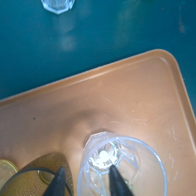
Give the depth of the spot at pixel [158, 141] relative to the camera. Measure in m.
0.201 m
need distance the spot at pixel [71, 87] to the spot at pixel [135, 44]
Measure in m.
0.140 m
Taking 0.1 m as the threshold, is the spot at pixel [71, 87] beyond it from the camera?
yes
Of the two, the spot at pixel [141, 35] and the spot at pixel [113, 112], which is closest to the camera?
the spot at pixel [113, 112]
Now find how far the spot at pixel [141, 35] is from the spot at pixel [158, 141]. Measure in m.
0.182 m
